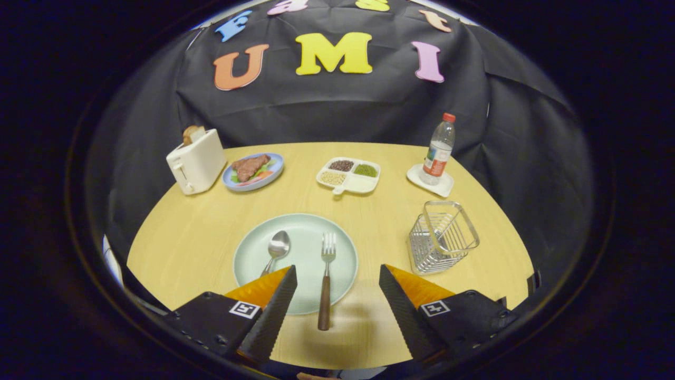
Tell me if the point at column 304, row 118 is nearer to the camera than 40 cm.
Answer:
No
Checking: how far is the point at column 453, row 275 from my camera right now (cm)?
Answer:
21.5 cm
how far away is the shiny spoon at column 277, row 248 from the camera in this shot
I need it in cm.
Answer:
26.2 cm
Depth comparison between the round plate at column 306, row 239 and the point at column 476, row 242: which is farther?
Answer:
The round plate at column 306, row 239
Is the point at column 367, row 184 at a shallower depth than the point at column 327, row 90?
Answer:
Yes
Compare the point at column 434, row 98 with the point at column 397, row 183: which one is closer to the camera?
Answer:
The point at column 397, row 183
